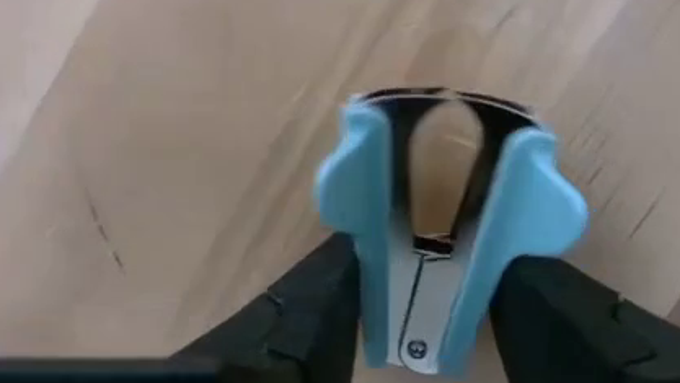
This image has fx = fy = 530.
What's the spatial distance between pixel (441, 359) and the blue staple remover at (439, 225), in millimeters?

25 millimeters

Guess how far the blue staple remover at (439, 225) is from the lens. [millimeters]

89 millimeters

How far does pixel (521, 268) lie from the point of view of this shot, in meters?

0.085 meters

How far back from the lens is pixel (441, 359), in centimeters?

9.4 centimeters

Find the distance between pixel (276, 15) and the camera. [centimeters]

9.9 centimeters

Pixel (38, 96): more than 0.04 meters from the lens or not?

yes

